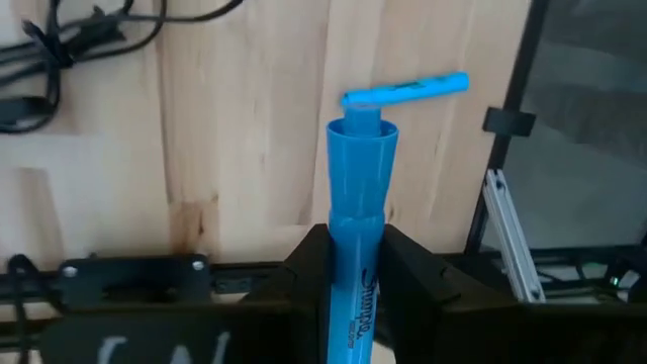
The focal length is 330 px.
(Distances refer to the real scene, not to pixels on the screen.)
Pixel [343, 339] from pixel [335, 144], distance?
Approximately 5.9cm.
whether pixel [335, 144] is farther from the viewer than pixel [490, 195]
No.
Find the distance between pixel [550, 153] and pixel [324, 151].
Straight line: 27.3cm.
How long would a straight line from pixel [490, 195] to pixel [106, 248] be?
About 40.2cm apart.
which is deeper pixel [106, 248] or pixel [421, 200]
I think pixel [421, 200].
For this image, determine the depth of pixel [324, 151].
About 32.2cm from the camera.
